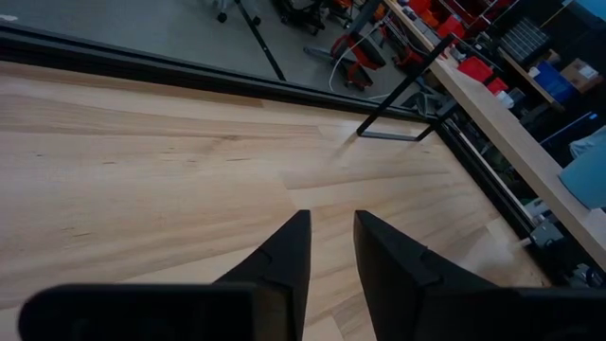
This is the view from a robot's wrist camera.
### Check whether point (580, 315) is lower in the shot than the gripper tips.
yes

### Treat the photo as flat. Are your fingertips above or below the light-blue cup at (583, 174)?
below

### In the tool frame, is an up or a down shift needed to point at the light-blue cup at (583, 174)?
down

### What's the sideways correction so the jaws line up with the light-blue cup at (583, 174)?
right: 0.312 m

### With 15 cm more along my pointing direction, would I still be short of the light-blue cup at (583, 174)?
yes

